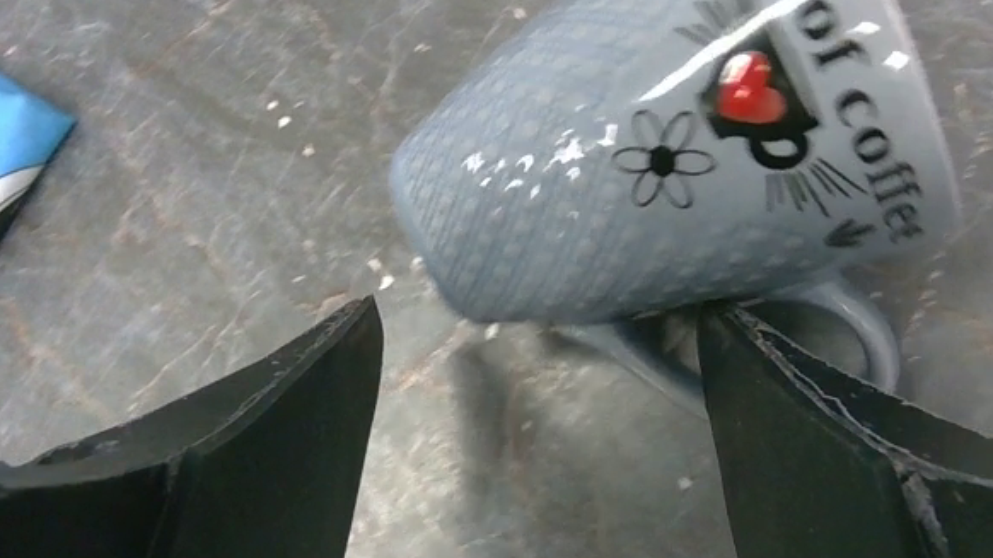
### The grey printed mug - right of the hand or not? Return a boolean.
True

